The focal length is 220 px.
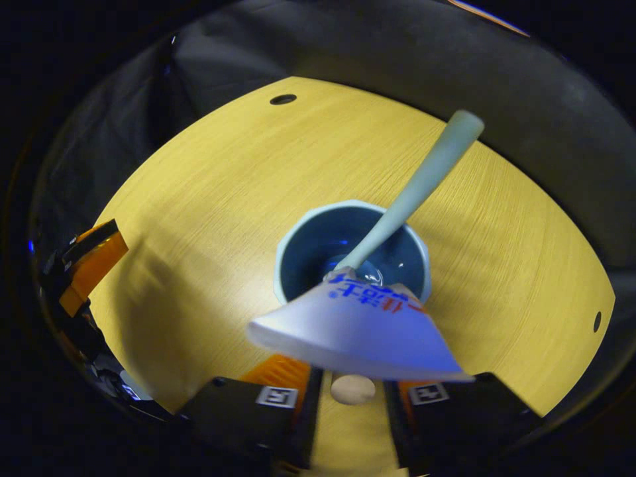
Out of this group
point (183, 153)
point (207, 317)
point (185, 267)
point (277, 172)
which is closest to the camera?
point (207, 317)

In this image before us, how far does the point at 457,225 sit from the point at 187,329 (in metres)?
0.353

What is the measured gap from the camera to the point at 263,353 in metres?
0.184

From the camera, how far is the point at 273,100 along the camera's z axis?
0.356m

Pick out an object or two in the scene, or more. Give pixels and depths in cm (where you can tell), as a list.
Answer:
- toothbrush [423,182]
- cup [297,228]
- coaster [353,390]: 9.7 cm
- tube [356,324]

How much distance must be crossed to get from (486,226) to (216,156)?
410mm

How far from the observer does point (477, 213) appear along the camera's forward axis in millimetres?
216

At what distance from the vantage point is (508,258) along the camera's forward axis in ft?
0.613

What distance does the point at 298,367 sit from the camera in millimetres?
81

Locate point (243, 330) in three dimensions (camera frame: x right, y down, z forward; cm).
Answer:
(-8.1, 10.6, 19.5)

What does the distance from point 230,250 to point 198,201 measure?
10.6 centimetres

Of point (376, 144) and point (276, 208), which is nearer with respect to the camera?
point (276, 208)

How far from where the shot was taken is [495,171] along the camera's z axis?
9.47 inches

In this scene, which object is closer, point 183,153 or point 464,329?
point 464,329

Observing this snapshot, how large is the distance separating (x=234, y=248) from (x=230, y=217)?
46 millimetres

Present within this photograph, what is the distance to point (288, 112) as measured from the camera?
1.073ft

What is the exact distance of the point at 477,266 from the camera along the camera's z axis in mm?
191

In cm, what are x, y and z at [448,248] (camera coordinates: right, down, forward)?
(14.3, 1.1, 20.4)
